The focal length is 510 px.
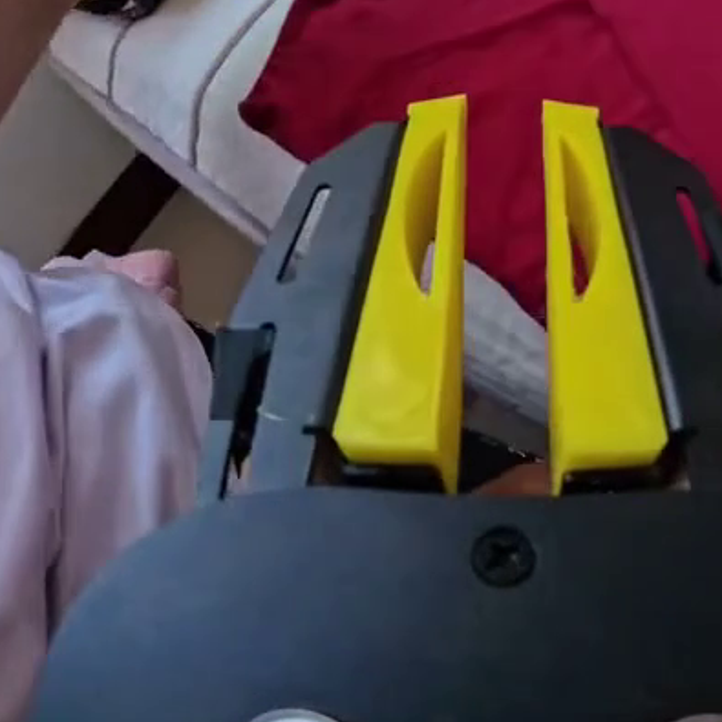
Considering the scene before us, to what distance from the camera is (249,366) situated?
0.082m

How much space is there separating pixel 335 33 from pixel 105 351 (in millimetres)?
273

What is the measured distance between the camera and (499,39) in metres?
0.277

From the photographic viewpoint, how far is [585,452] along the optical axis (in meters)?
0.063

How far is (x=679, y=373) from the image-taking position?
6.3 cm

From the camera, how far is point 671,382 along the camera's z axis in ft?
0.206

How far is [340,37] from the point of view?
0.334 meters

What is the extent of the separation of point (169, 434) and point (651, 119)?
314mm

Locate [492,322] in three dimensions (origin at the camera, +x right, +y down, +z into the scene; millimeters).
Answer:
(76, -21, 296)

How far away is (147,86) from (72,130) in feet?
2.359

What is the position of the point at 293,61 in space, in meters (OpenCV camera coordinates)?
(-0.062, -0.216, 0.345)

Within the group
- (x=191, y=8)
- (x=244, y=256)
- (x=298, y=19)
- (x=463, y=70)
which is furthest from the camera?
(x=244, y=256)

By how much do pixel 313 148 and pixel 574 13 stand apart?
0.199 m

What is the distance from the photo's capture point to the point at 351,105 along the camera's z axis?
306 millimetres

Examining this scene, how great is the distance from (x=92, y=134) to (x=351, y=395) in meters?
1.244

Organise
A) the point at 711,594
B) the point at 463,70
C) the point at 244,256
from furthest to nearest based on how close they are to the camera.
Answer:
the point at 244,256 → the point at 463,70 → the point at 711,594

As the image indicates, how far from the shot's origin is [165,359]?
0.307m

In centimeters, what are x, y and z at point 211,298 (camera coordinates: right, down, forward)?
(-34.0, -12.3, 117.3)

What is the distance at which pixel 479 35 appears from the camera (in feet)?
0.929

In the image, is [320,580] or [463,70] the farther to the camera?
[463,70]

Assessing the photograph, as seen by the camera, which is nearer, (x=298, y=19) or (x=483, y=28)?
(x=483, y=28)

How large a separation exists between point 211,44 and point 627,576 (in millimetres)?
501

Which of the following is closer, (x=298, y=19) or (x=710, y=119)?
(x=710, y=119)
